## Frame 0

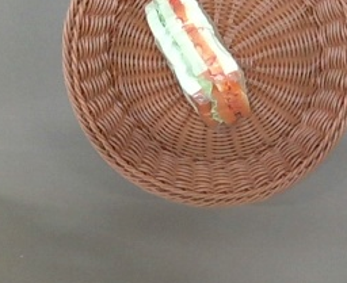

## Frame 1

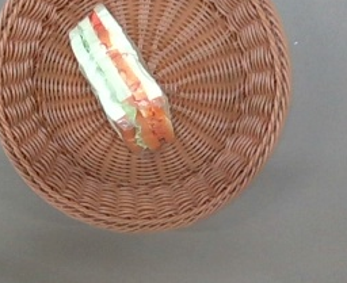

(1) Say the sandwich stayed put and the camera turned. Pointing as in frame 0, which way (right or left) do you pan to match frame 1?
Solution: Right.
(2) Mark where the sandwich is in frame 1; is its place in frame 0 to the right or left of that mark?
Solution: Right.
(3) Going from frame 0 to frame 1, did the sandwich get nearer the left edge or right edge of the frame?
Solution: Left edge.
